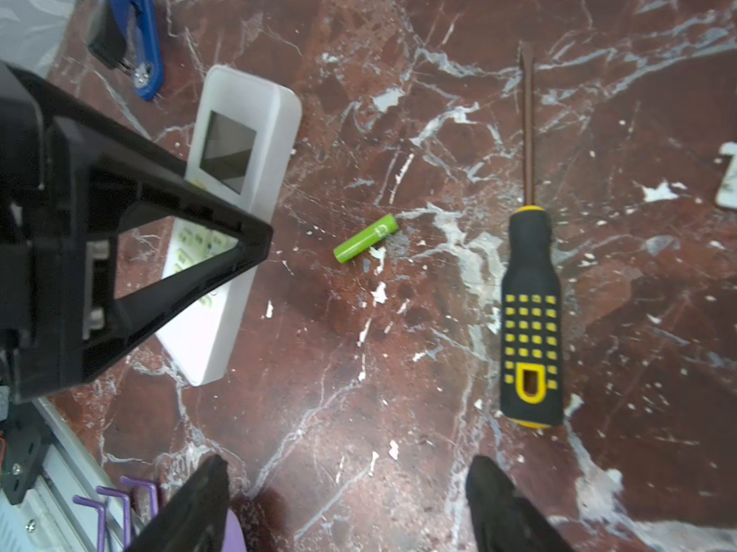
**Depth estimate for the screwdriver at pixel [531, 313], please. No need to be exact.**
16 cm

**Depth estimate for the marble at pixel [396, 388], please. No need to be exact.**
20 cm

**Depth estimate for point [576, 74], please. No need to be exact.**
20 cm

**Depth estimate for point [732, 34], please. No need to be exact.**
17 cm

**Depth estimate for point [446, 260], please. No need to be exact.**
20 cm

